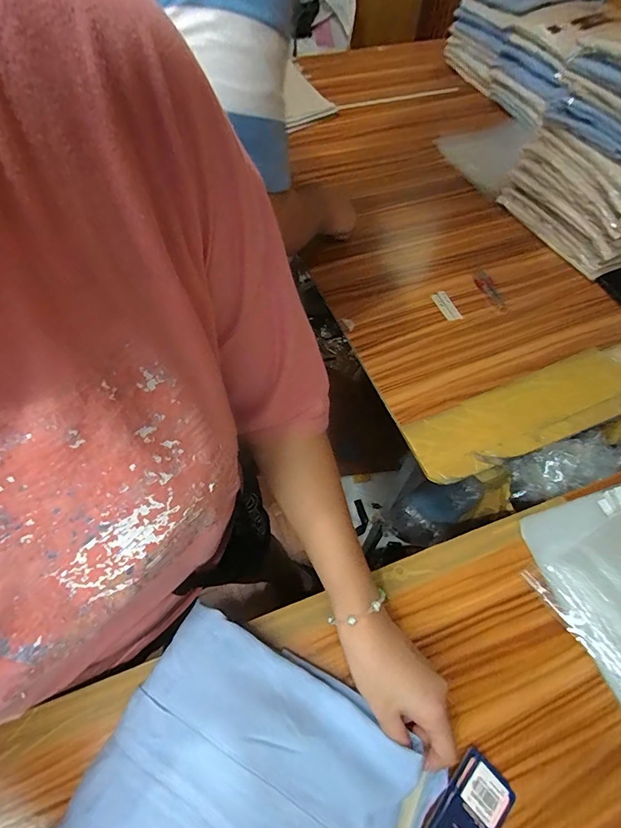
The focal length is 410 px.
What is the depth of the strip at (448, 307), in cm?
65.8
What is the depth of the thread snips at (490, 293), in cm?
68.1
